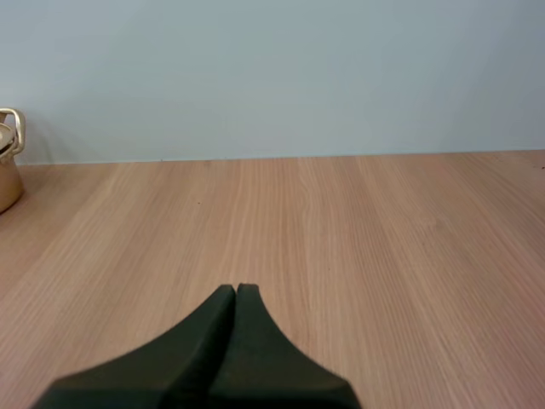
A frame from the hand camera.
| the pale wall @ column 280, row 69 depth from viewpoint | 41.5 centimeters. |
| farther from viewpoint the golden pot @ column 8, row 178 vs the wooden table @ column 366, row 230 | The golden pot. |
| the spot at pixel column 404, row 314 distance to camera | 25.6 centimeters. |
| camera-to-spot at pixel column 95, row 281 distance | 29.8 centimeters. |
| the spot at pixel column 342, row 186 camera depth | 41.4 centimeters. |
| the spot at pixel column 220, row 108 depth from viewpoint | 44.6 centimeters. |
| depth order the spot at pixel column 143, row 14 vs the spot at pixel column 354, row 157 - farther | The spot at pixel column 354, row 157. |
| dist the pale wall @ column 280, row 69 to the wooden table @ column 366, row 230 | 22.8 centimeters. |
